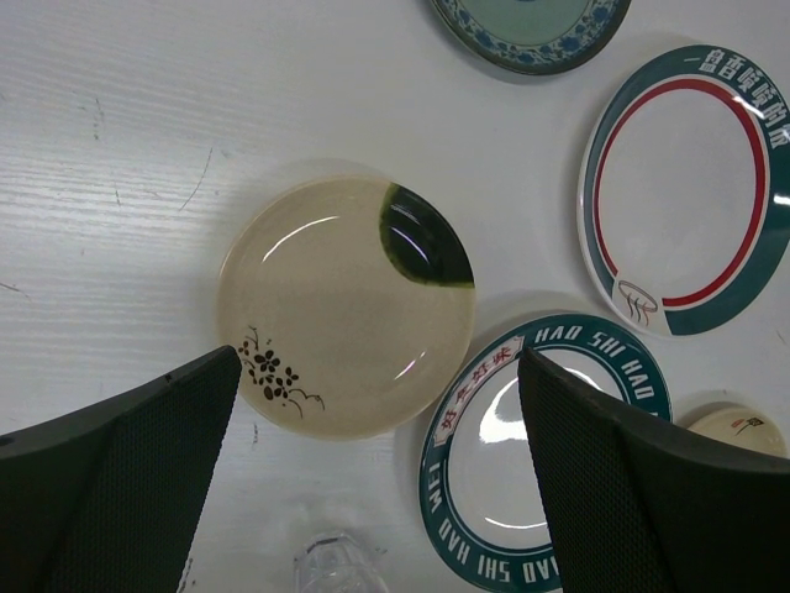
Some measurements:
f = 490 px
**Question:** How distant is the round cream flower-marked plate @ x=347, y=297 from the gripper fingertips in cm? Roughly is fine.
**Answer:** 14 cm.

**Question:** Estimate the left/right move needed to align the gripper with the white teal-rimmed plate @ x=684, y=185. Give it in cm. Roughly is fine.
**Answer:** 21 cm to the right.

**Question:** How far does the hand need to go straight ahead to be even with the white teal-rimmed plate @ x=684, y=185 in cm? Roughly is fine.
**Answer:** 20 cm.

